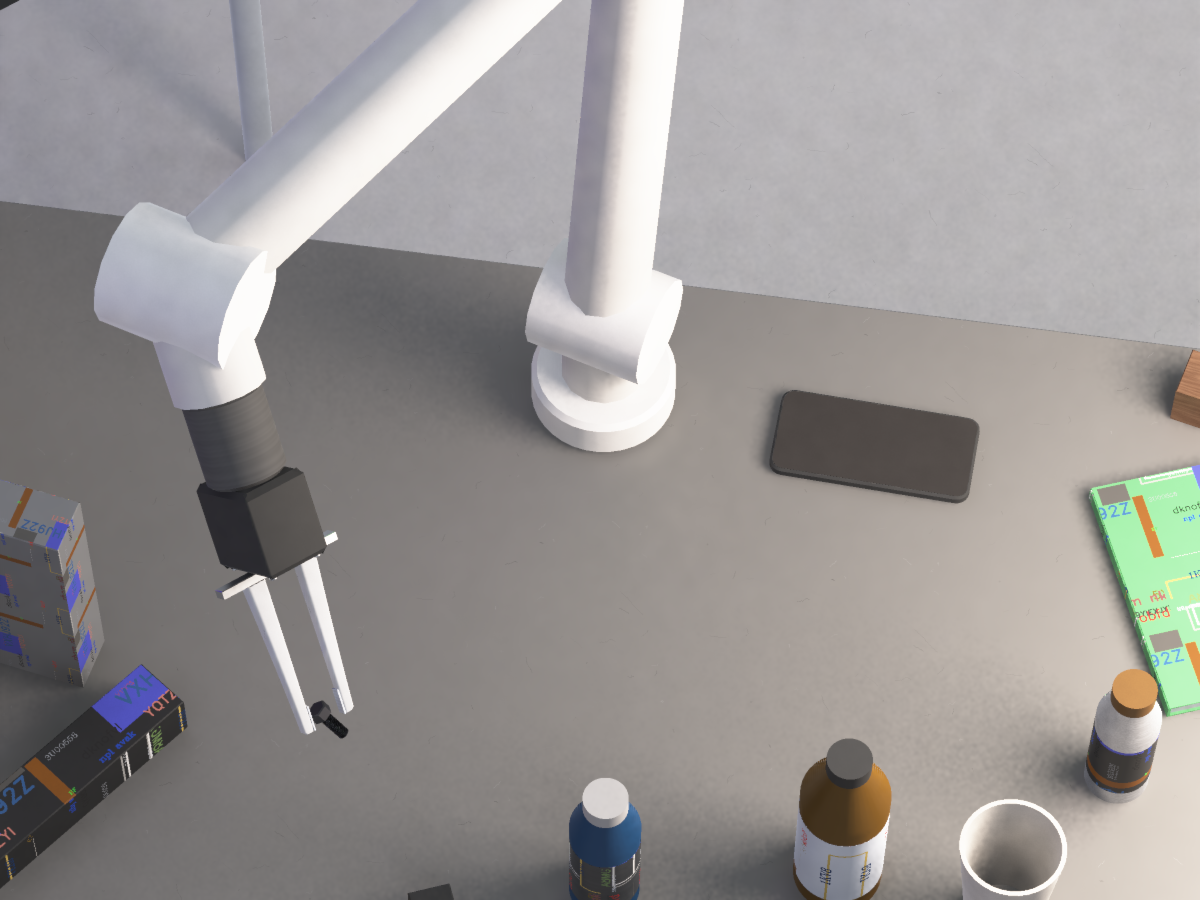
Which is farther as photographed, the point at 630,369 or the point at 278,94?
the point at 278,94

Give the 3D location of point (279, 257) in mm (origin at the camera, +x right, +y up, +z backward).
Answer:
(-196, 118, -2813)

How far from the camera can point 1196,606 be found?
3.201 m

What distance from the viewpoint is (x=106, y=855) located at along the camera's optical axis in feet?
10.198

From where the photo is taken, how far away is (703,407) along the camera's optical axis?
3298 mm

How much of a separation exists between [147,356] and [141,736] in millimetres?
331

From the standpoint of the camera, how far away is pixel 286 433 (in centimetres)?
328.4

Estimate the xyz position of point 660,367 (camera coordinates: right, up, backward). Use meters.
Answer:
(0.043, 0.059, -3.274)

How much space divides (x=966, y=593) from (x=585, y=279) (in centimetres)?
35.0

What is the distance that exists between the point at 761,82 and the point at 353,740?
56.52 inches

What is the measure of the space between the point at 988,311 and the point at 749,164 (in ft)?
0.907

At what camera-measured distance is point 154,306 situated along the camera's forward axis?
2.785 m

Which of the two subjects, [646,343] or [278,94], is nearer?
[646,343]

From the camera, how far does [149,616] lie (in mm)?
3205

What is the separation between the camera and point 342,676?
114.86 inches

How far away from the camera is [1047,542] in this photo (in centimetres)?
324.1

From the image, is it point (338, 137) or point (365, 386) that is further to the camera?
point (365, 386)
